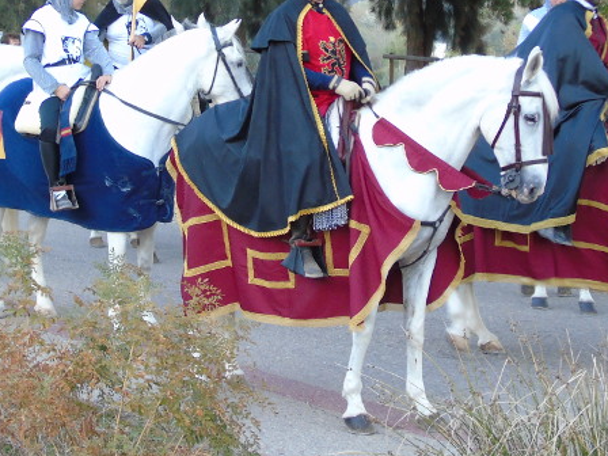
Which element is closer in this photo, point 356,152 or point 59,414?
point 59,414

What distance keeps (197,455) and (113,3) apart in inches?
261

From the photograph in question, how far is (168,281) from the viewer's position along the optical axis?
32.1ft

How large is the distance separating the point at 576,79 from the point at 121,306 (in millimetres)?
3768

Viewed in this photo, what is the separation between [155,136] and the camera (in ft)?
24.8

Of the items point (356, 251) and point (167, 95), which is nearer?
point (356, 251)

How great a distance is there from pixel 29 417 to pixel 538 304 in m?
5.48

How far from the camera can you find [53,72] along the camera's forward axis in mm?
8166

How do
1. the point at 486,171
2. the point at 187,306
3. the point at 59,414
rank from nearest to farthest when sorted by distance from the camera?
1. the point at 59,414
2. the point at 187,306
3. the point at 486,171

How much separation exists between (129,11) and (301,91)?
17.0 ft

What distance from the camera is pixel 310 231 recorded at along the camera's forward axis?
6.21 m

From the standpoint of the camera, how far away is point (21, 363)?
16.7ft

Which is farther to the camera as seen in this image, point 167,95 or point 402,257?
point 167,95

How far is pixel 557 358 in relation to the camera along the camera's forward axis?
306 inches

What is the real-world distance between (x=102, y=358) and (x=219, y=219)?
5.49 ft

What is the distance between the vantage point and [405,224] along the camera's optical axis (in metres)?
5.97

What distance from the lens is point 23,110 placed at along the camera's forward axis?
7.98m

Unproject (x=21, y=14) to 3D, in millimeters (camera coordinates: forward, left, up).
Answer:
(37489, 9389, 7083)

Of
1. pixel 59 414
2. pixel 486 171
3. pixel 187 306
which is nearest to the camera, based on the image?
pixel 59 414

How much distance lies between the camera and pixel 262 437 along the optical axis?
603cm

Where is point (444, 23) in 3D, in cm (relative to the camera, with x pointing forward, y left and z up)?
(2360, -290, 422)

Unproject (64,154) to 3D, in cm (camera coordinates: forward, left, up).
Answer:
(764, 161, 50)

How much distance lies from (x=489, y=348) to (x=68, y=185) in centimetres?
308
